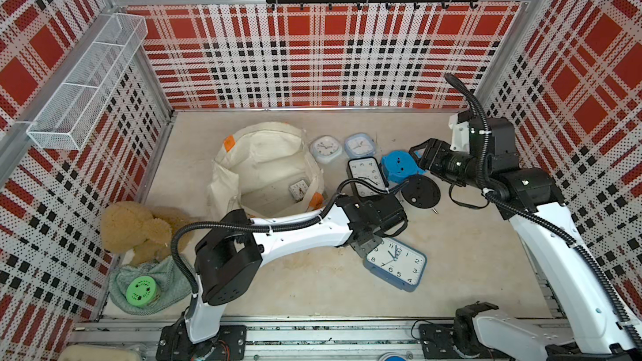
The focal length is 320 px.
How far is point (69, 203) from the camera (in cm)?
76.2
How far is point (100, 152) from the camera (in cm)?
87.9
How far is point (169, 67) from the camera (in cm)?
112.4
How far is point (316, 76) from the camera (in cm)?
117.7
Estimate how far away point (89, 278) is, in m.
0.831
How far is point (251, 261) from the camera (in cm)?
44.5
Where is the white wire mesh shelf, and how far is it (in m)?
(66, 121), 0.694 m
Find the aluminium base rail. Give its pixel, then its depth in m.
(281, 354), 0.740 m
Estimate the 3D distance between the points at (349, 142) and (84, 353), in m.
0.874
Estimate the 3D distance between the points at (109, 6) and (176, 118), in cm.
43.7
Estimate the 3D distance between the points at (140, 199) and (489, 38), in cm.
123.8
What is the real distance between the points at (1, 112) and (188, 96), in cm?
64.8
